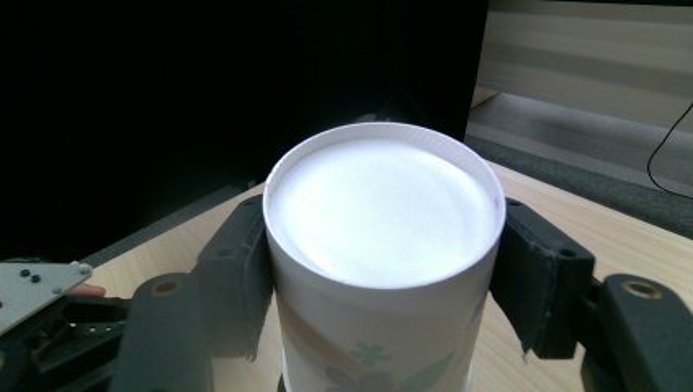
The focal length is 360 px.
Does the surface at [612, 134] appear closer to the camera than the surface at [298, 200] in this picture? nope
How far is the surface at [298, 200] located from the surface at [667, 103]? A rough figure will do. 164 cm
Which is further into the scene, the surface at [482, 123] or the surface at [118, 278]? the surface at [482, 123]
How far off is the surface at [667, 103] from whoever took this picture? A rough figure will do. 123 cm
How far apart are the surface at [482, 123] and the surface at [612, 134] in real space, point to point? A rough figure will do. 62 cm
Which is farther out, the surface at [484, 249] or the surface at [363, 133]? the surface at [363, 133]
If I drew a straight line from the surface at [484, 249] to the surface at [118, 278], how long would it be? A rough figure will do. 46 cm
